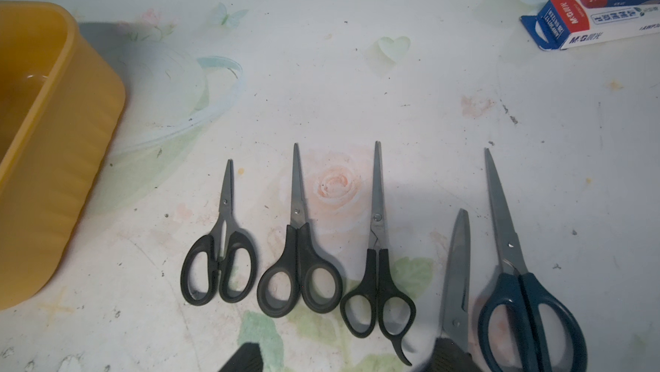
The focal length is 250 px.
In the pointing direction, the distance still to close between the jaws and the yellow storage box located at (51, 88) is 13 cm.
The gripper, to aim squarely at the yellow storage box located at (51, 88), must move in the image up.
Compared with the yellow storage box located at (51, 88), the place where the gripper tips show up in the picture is lower.
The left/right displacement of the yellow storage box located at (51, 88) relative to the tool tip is 21 cm left.
